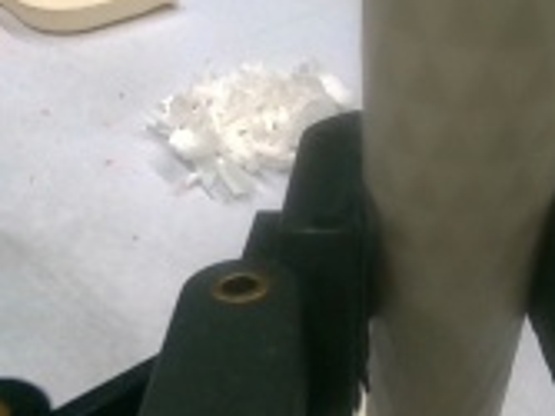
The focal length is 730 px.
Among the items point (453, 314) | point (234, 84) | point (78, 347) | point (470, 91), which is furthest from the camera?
point (234, 84)

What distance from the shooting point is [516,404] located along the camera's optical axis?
29.1 centimetres

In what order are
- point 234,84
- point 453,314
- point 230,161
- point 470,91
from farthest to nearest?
point 234,84 → point 230,161 → point 453,314 → point 470,91

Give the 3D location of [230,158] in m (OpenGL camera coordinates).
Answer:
(-0.023, 0.027, -0.393)

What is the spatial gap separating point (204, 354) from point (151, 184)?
325 millimetres

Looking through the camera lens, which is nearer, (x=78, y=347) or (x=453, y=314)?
(x=453, y=314)

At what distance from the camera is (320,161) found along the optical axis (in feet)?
0.303

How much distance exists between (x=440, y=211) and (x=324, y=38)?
45.2 cm

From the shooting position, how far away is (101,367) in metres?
0.300

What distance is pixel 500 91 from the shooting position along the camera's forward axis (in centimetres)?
6.8

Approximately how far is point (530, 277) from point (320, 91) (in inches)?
13.58

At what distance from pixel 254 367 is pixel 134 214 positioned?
311 mm

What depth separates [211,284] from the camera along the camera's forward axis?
0.074 meters

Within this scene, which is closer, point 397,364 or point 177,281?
point 397,364

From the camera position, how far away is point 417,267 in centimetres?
8.6

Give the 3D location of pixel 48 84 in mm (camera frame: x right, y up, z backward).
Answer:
(-133, 73, -445)

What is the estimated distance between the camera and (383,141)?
79 mm

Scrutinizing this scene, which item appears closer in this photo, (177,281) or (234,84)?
(177,281)

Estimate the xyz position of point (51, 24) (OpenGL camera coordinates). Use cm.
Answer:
(-14.5, 12.0, -48.7)

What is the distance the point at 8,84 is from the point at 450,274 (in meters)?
0.406

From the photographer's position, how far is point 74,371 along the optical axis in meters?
0.299

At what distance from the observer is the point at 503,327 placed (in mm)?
94

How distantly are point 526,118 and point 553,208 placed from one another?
17 mm
